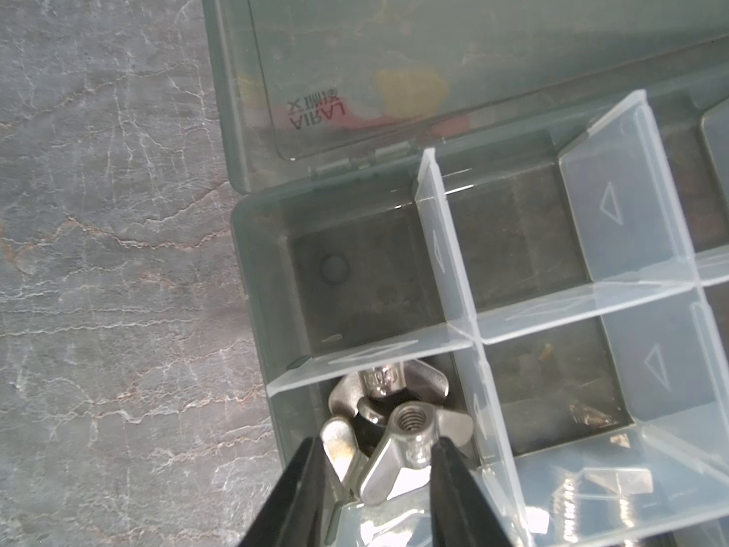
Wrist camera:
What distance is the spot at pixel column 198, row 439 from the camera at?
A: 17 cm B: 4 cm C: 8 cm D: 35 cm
A
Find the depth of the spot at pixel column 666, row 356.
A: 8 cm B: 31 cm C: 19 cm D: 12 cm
D
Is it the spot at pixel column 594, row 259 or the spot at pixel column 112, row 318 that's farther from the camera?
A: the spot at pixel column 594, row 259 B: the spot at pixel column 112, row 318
B
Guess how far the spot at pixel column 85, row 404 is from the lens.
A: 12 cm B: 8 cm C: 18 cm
C
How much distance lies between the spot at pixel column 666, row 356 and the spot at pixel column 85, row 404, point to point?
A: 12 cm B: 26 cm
B
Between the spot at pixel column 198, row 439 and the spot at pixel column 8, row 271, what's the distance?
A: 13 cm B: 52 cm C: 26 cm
A
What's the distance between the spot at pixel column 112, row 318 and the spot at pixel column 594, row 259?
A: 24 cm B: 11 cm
A
